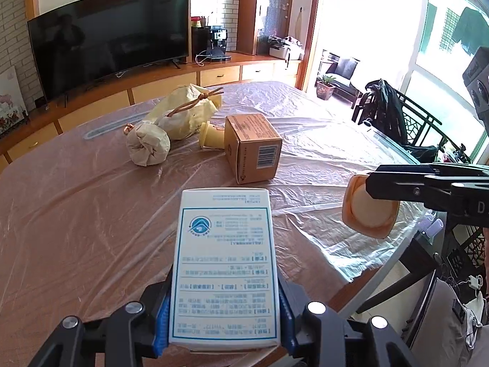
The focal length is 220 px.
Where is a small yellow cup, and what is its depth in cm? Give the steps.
Pixel: (210, 140)
Edge pixels: (211, 123), (211, 149)
Apparent size = 149 - 123 = 26 px
True size ≈ 3.2 cm
Distance from the camera = focal length * true size / apparent size = 220 * 3.2 / 26 = 27.1 cm
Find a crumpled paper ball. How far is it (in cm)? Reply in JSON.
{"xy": [147, 146], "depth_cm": 22.4}
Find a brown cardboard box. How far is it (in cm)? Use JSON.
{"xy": [252, 147], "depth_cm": 20.1}
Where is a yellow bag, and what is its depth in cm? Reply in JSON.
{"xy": [186, 113], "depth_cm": 23.2}
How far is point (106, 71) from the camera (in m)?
1.23
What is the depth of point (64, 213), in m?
0.20
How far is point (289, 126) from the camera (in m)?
0.33
